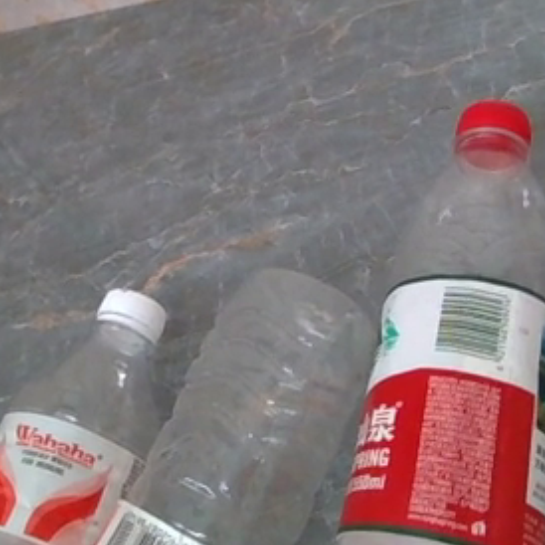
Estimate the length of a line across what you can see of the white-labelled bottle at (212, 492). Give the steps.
True size ≈ 6.1 cm
Opposite edges: (147, 457), (296, 538)
Size in pixels = √((296 − 147)² + (538 − 457)²) = 170 px
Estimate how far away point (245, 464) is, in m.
0.27
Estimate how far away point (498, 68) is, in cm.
42.0
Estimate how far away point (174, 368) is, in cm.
38.8
